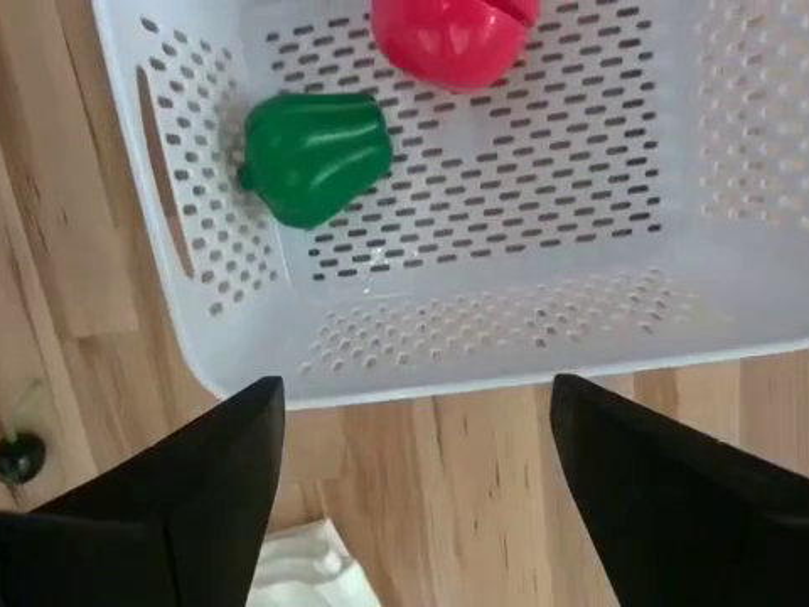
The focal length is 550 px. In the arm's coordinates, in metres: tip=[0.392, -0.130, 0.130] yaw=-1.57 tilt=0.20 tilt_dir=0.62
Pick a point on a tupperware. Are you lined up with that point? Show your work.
Tupperware: at (499, 321)
Spot straight below the gripper: (432, 287)
Gap right in the picture ≈ 0.025 m
Gap up in the picture ≈ -0.006 m
Picture right, in the arm's axes = (cos(yaw), sin(yaw)) = (cos(-1.57), sin(-1.57)) = (0.001, -1.000)
Picture up, in the arm's axes = (-sin(yaw), cos(yaw)) = (1.000, 0.001)
Move = gap right · picture right + gap up · picture up = 0.025 · (0.001, -1.000) + (-0.006) · (1.000, 0.001) = (-0.006, -0.025) m
New position = tip + move = (0.392, -0.130) + (-0.006, -0.025) = (0.386, -0.155) m
Length of the move = √((-0.006)² + (-0.025)²) = 0.026 m
Lined up (within 0.02 m)? 0.026 ≥ 0.02, so no
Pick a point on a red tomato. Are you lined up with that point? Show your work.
Red tomato: at (450, 39)
Spot straight below the gripper: (432, 287)
Gap right in the picture ≈ 0.004 m
Gap up in the picture ≈ 0.088 m
Picture right, in the arm's axes = (cos(yaw), sin(yaw)) = (cos(-1.57), sin(-1.57)) = (0.001, -1.000)
Picture up, in the arm's axes = (-sin(yaw), cos(yaw)) = (1.000, 0.001)
Move = gap right · picture right + gap up · picture up = 0.004 · (0.001, -1.000) + 0.088 · (1.000, 0.001) = (0.088, -0.004) m
New position = tip + move = (0.392, -0.130) + (0.088, -0.004) = (0.480, -0.134) m
Length of the move = √(0.088² + (-0.004)²) = 0.088 m
Lined up (within 0.02 m)? 0.088 ≥ 0.02, so no
